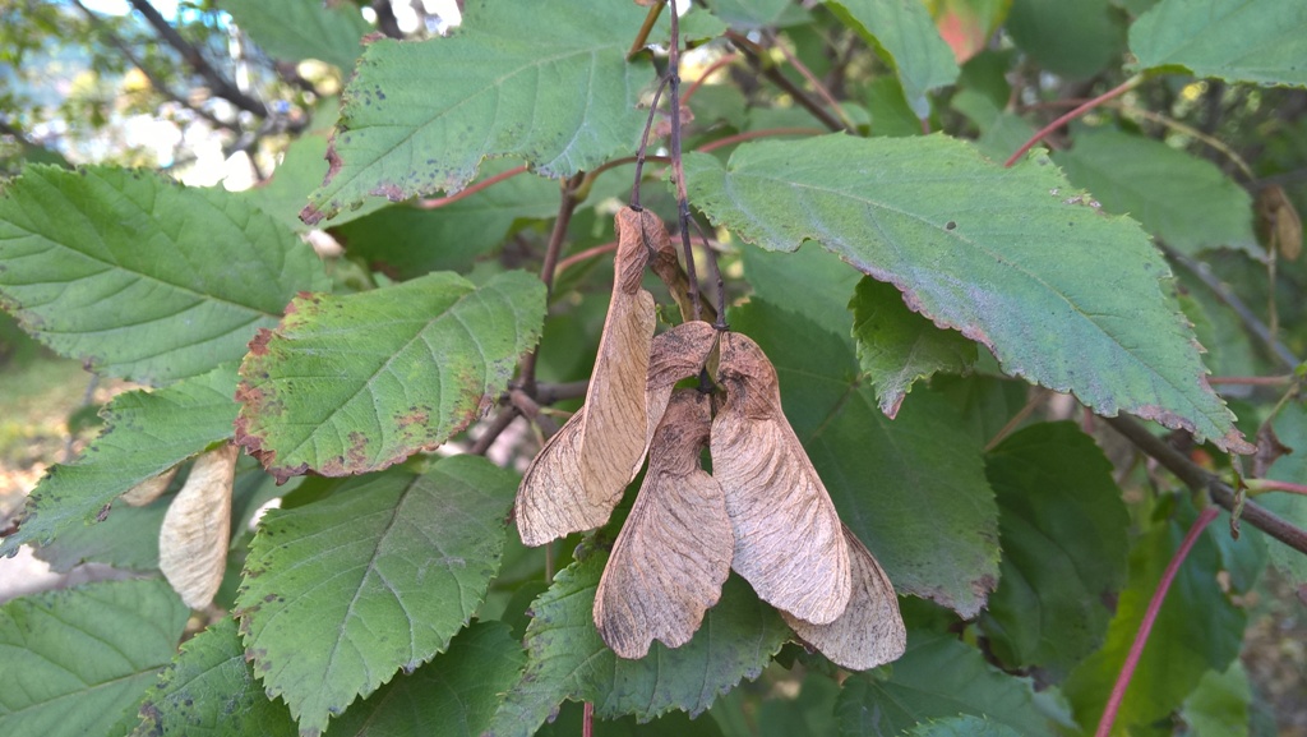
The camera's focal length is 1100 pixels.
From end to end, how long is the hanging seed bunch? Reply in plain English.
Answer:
6.4 centimetres or so.
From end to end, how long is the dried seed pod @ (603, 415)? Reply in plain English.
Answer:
4.2 centimetres or so.
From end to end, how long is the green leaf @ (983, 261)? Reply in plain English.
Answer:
8.5 centimetres or so.
